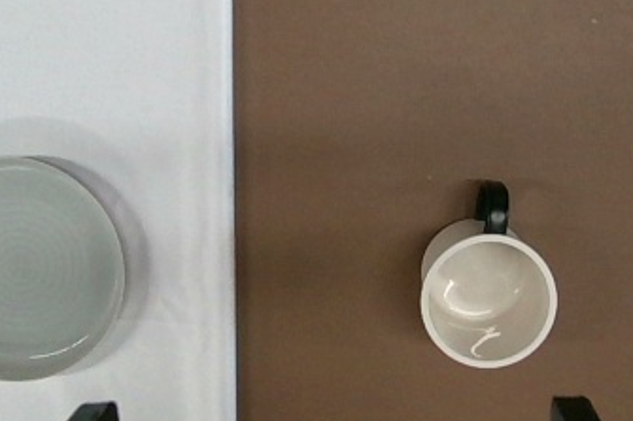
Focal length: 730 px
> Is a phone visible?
No
